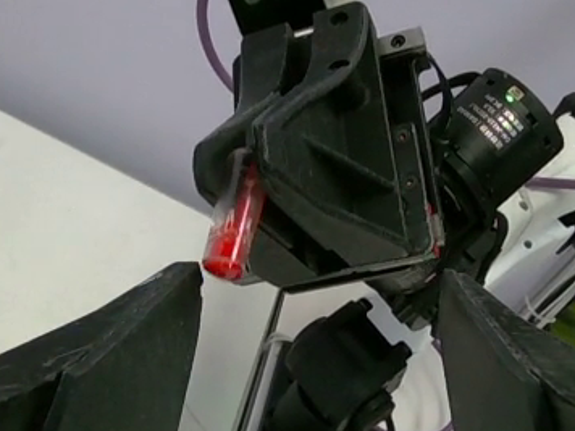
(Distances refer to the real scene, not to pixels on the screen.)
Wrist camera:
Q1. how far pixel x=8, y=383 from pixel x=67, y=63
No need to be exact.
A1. 710 mm

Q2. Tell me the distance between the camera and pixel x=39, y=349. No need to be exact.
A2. 96 mm

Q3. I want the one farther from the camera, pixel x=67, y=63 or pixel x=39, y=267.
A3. pixel x=67, y=63

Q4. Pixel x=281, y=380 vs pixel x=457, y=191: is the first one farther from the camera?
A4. yes

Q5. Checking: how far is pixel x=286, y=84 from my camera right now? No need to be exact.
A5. 220 mm

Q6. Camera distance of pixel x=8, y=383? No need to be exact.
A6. 82 mm

